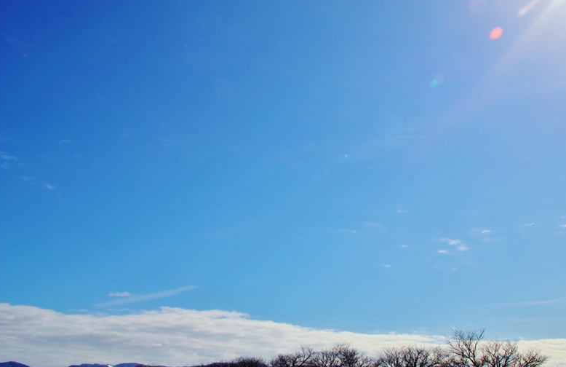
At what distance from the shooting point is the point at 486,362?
5494cm

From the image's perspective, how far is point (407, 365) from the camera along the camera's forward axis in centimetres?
6592

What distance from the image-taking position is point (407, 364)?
218ft

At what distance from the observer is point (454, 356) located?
66735 millimetres

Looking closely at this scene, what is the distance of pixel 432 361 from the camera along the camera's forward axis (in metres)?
67.5
